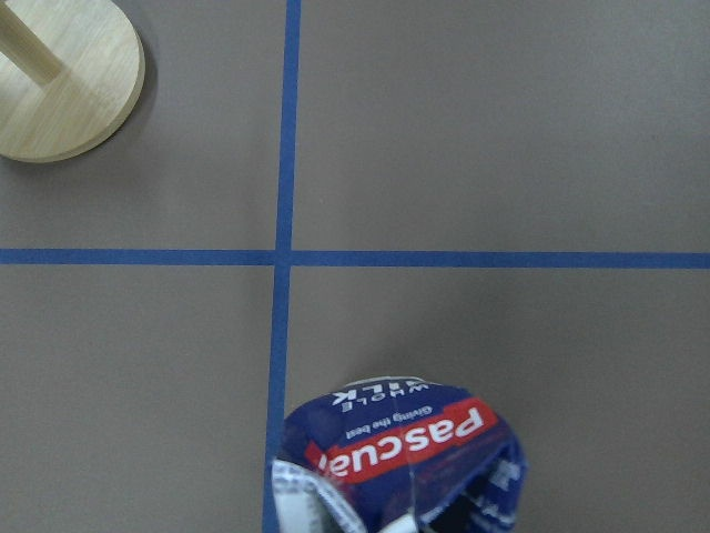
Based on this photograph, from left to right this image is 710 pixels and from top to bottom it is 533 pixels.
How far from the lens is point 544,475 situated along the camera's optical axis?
293mm

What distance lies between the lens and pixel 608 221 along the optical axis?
0.321 m

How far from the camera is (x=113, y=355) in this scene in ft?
1.032

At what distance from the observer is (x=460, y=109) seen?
1.111ft

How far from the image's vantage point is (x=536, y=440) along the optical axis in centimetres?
29.7

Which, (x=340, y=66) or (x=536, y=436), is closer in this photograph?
(x=536, y=436)

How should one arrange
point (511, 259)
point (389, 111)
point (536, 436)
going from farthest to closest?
1. point (389, 111)
2. point (511, 259)
3. point (536, 436)

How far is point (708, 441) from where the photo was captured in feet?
0.965

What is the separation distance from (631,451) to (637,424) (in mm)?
15

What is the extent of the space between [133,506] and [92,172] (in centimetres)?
20.9

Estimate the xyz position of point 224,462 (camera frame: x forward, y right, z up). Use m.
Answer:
(0.300, -0.076, -0.112)

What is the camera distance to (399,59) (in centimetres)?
34.7

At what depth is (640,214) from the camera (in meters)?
0.321

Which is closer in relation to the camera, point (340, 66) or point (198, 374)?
point (198, 374)

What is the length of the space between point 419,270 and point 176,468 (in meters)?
0.185

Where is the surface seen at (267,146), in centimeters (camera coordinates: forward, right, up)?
(33.8, -5.7, 8.1)

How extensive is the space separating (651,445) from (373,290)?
0.601ft

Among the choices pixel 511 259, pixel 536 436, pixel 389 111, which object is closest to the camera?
pixel 536 436

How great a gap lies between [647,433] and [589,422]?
0.033 m

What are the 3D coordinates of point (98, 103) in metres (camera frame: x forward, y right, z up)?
(0.335, -0.168, 0.108)

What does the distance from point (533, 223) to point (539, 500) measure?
162mm

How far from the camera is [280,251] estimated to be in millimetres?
324
